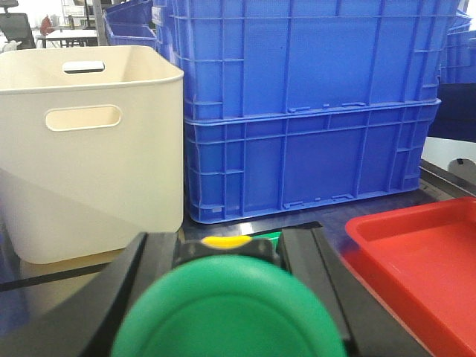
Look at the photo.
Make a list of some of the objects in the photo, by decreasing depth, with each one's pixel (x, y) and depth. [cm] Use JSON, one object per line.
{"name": "blue plastic crate", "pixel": [459, 57], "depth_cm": 86.1}
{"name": "blue plastic crate", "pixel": [238, 169], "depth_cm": 52.6}
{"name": "red plastic tray", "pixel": [419, 261], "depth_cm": 47.1}
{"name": "blue plastic crate", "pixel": [239, 59], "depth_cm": 46.2}
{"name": "beige plastic bin", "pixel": [91, 138], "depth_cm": 41.2}
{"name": "yellow object", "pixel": [225, 242], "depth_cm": 9.9}

